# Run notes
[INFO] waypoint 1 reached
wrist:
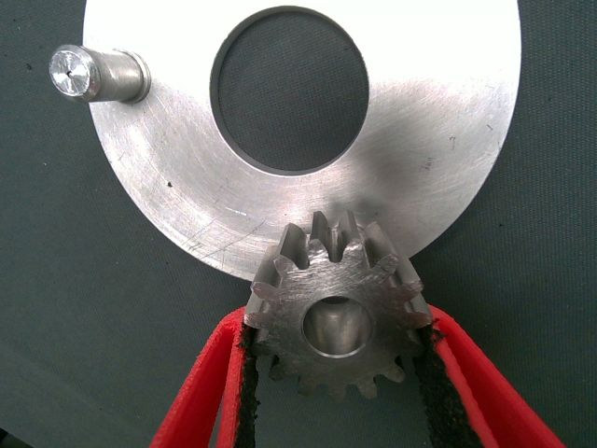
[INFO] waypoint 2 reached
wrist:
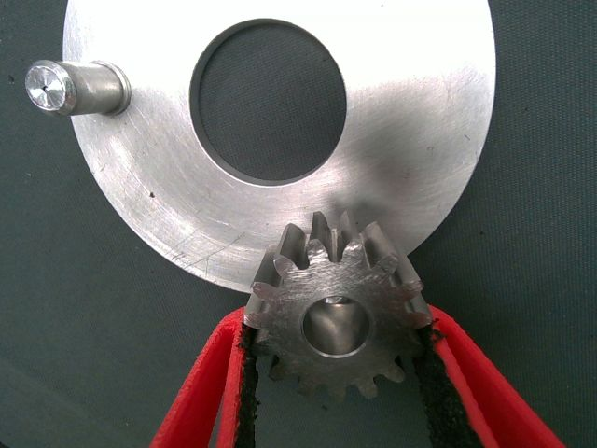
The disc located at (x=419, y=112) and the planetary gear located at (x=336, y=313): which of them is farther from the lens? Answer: The disc
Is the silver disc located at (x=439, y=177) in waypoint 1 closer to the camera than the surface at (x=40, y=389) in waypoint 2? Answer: Yes
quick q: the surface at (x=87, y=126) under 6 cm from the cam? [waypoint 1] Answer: No
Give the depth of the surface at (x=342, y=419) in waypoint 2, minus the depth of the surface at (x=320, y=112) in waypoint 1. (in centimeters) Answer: 4.6 cm
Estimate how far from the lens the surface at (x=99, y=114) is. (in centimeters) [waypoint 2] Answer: ~11.8 cm
